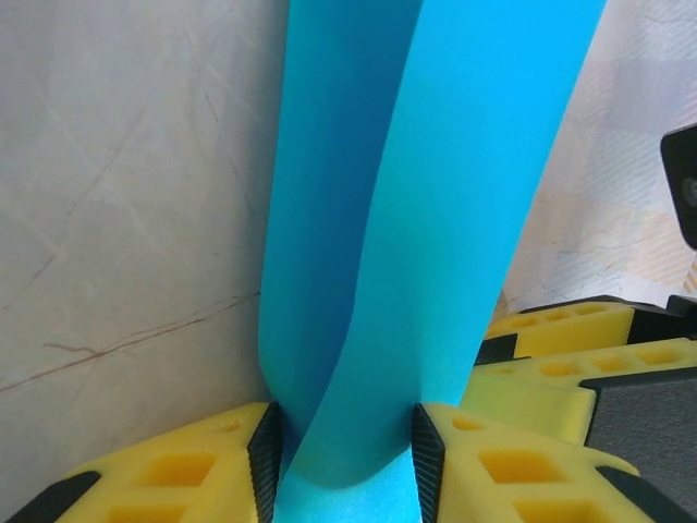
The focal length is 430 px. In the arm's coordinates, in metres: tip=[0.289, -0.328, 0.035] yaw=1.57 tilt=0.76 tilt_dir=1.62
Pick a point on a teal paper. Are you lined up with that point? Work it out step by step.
Teal paper: pixel (492, 68)
Spot straight below the gripper: (345, 424)
Gap right in the image ≈ 0.017 m
Gap up in the image ≈ 0.071 m
Image right, in the arm's axes = (cos(yaw), sin(yaw)) = (cos(1.57), sin(1.57)) = (0.001, 1.000)
Image up, in the arm's axes = (-sin(yaw), cos(yaw)) = (-1.000, 0.001)
Move = gap right · image right + gap up · image up = 0.017 · (0.001, 1.000) + 0.071 · (-1.000, 0.001) = (-0.071, 0.017) m
Target = tip + move = (0.289, -0.328) + (-0.071, 0.017) = (0.218, -0.311) m
Distance to move = √((-0.071)² + 0.017²) = 0.073 m
Lined up (within 0.02 m)? 0.073 ≥ 0.02, so no
